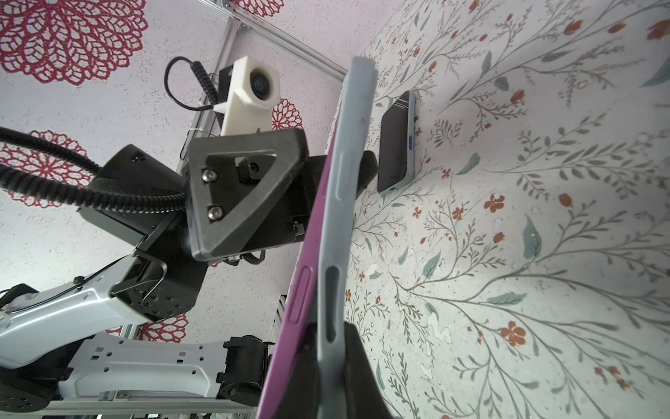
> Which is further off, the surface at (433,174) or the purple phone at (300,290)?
The surface at (433,174).
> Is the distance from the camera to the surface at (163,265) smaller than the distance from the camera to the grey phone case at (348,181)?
No.
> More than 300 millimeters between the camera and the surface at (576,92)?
No.
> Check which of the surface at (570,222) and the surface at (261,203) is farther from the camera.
The surface at (570,222).
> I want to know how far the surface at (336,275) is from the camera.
77 millimeters.
